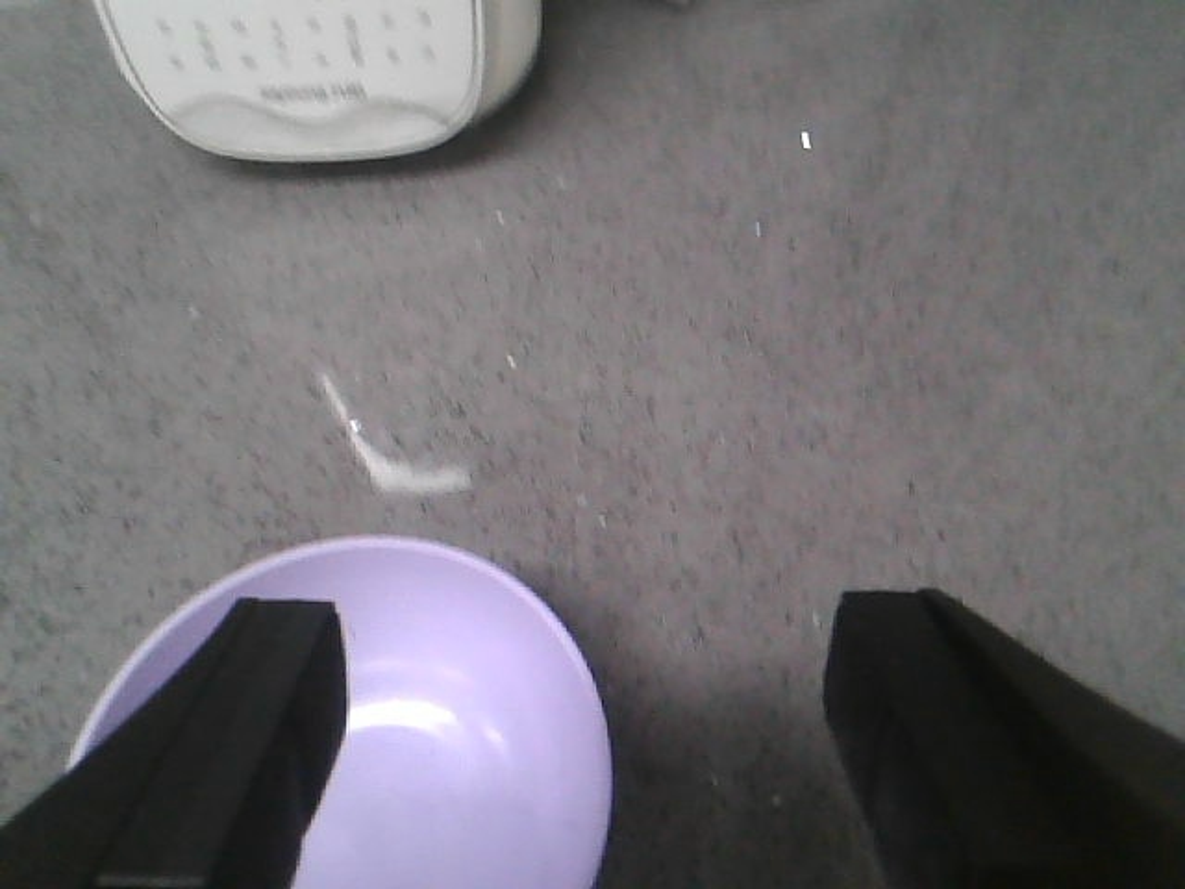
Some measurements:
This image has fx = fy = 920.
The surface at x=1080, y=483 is 0 mm above the countertop.
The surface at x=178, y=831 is 216 mm above the countertop.
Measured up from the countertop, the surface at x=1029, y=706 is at 210 mm.
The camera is 294 mm above the countertop.
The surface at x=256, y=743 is 207 mm above the countertop.
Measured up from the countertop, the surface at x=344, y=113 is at 40 mm.
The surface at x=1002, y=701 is 206 mm above the countertop.
